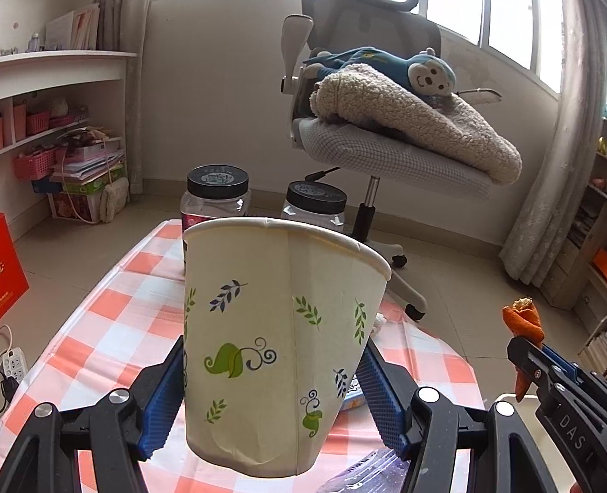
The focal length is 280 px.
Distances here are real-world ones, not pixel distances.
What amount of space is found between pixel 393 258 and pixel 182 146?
1.057m

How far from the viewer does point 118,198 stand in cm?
104.3

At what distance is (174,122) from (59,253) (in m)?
0.761

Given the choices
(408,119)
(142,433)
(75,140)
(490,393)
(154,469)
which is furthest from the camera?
(75,140)

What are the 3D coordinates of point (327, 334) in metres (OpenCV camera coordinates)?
(0.007, 0.025, 0.080)

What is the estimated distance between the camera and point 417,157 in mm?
486

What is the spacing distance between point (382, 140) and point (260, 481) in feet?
1.781

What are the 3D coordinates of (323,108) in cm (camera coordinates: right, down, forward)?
(4.2, -26.4, 49.3)

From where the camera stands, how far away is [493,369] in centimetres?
70.0

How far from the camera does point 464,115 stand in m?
0.517

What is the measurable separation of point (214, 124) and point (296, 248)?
124.8cm

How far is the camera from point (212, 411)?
0.238ft

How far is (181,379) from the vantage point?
0.088 meters

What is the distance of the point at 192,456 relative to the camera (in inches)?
8.08

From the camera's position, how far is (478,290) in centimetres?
107.9

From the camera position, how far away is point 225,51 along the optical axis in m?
0.969

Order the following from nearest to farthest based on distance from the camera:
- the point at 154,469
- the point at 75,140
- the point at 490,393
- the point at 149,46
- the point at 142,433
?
the point at 142,433
the point at 154,469
the point at 490,393
the point at 75,140
the point at 149,46

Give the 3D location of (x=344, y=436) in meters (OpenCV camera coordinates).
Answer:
(0.051, 0.207, 0.259)

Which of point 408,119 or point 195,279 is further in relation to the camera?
point 408,119

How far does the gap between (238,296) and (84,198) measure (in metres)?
1.272

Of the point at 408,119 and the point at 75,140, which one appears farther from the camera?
the point at 75,140

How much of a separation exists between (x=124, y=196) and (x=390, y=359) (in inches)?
49.68

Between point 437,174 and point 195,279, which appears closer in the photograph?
point 195,279
